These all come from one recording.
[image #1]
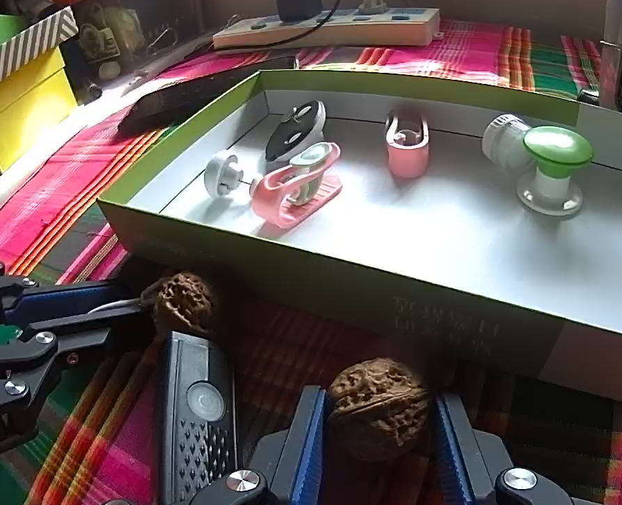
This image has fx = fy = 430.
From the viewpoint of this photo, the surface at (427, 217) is 187 mm away.
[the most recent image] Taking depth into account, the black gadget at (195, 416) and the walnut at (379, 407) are 54 mm apart.
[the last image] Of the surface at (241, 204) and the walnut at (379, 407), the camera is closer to the walnut at (379, 407).
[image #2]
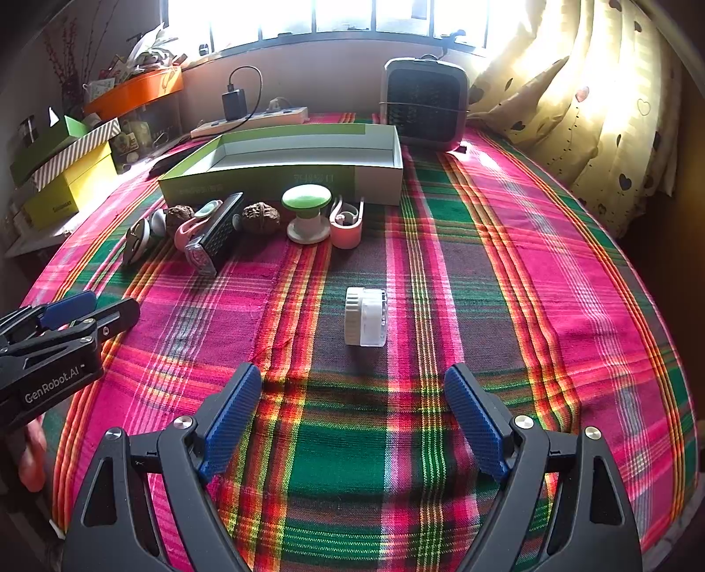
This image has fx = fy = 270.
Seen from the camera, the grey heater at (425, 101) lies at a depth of 272 mm.
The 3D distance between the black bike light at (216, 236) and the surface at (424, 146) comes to 295 mm.
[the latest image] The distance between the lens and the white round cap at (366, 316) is 114 mm.
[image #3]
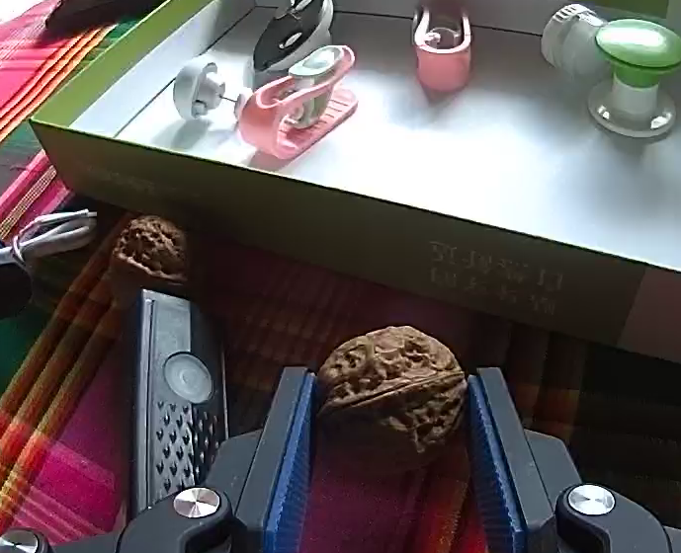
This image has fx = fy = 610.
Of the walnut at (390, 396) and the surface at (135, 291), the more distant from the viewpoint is the surface at (135, 291).
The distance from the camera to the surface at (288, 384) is 113 mm.
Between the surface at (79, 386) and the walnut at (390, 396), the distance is 105 mm.
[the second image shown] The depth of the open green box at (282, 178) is 204 mm.
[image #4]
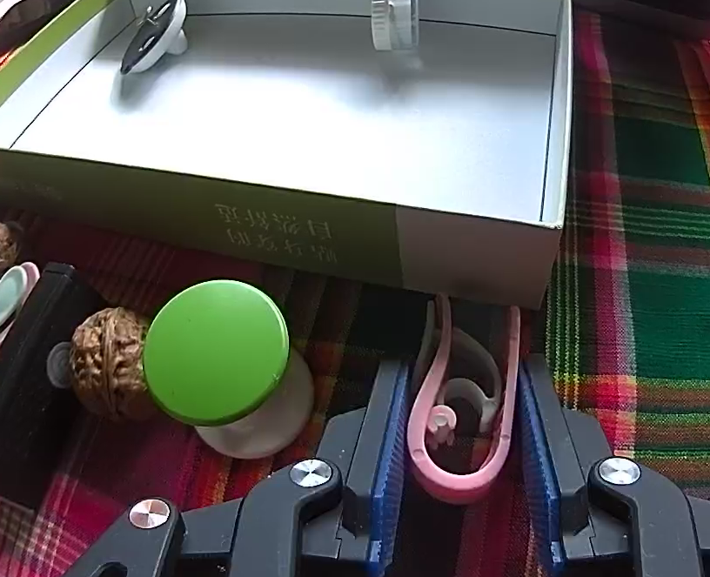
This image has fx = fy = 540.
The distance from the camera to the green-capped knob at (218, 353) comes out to 109 mm.
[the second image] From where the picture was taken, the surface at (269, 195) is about 218 mm away.
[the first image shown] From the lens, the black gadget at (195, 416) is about 116 mm away.
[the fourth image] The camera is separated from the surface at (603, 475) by 74 mm.
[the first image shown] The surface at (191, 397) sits 120 mm from the camera.
